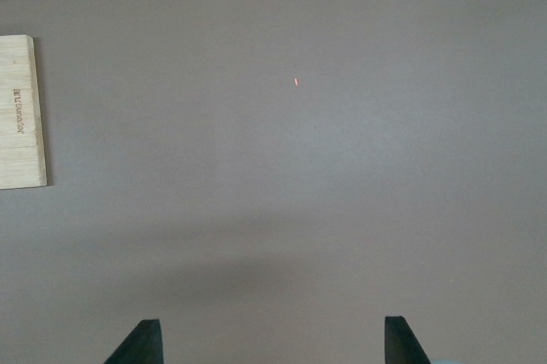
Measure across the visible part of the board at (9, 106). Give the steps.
Actual span ≈ 23.7 cm
Opposite edges: (5, 37), (15, 188)
Apparent span = √((15 - 5)² + (188 - 37)²) = 151 px
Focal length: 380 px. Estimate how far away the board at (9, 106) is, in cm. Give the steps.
Distance from the camera = focal length · actual span / apparent span = 380 · 23.7 / 151 = 59.6 cm
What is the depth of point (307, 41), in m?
0.61
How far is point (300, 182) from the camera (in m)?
0.61
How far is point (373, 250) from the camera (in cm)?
62.0
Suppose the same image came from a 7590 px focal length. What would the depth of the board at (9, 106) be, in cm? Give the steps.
Distance from the camera = focal length · actual span / apparent span = 7590 · 23.7 / 151 = 1191.3 cm
